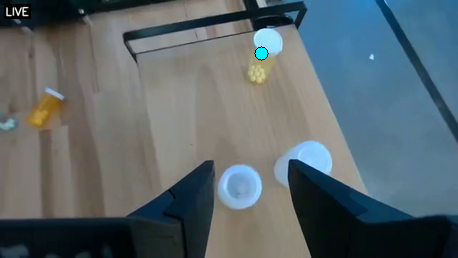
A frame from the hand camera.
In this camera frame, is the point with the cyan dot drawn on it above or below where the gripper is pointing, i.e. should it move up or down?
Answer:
up
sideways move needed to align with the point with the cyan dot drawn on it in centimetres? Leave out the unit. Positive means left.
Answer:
-1.4
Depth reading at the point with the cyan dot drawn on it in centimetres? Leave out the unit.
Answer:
20.7
